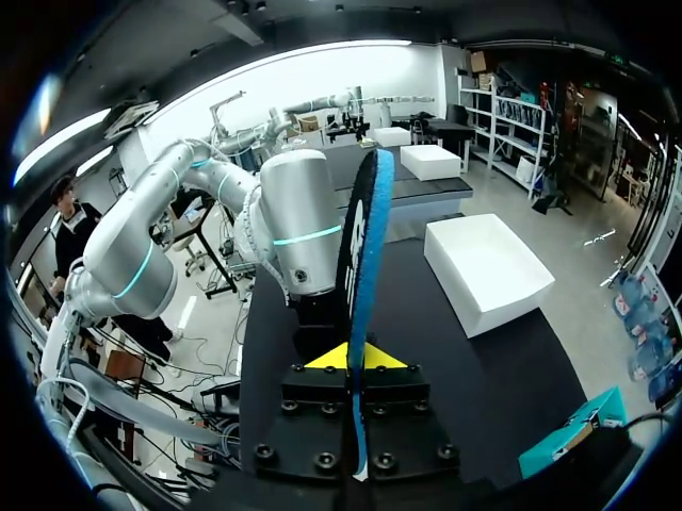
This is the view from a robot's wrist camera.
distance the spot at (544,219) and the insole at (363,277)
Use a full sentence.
The insole at (363,277) lies at a distance from the spot at (544,219) of about 127.3 inches.
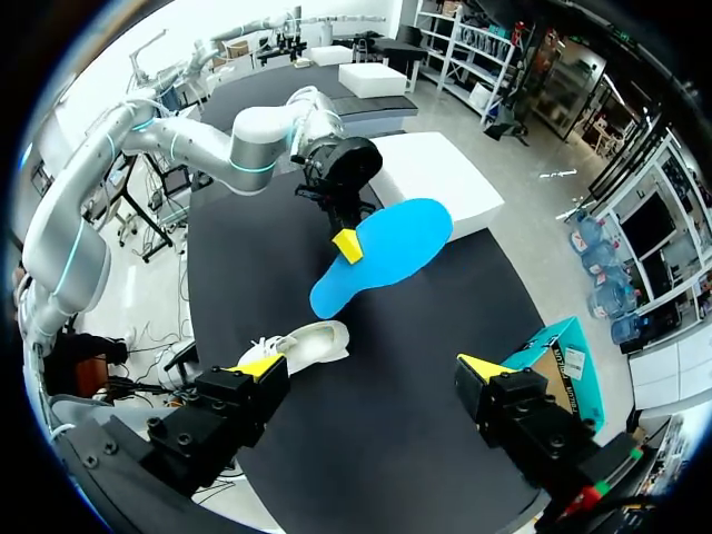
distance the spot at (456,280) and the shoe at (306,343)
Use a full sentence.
The shoe at (306,343) lies at a distance from the spot at (456,280) of about 17.1 inches.
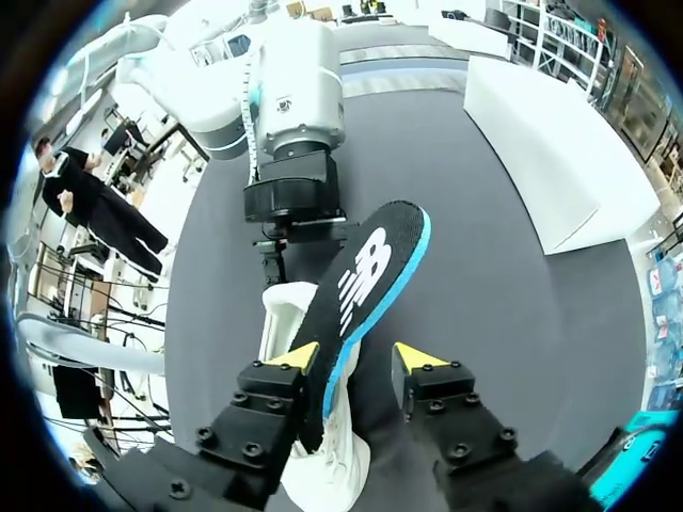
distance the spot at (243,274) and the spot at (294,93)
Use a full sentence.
The spot at (294,93) lies at a distance from the spot at (243,274) of about 10.4 inches.
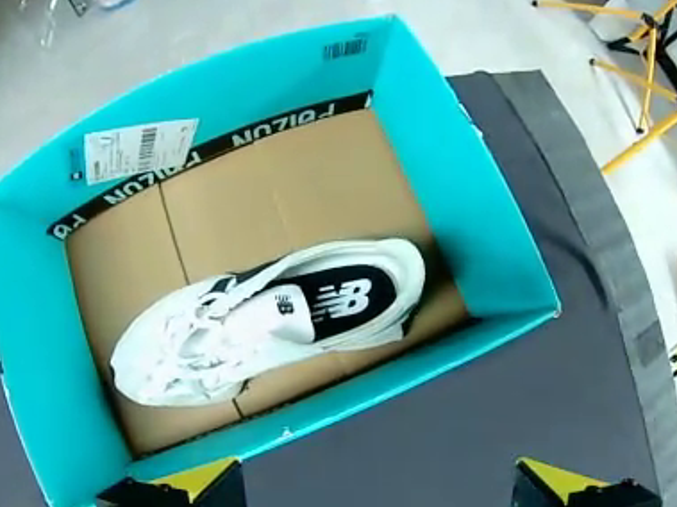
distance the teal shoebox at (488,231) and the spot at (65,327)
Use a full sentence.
The spot at (65,327) lies at a distance from the teal shoebox at (488,231) of about 16.0 inches.
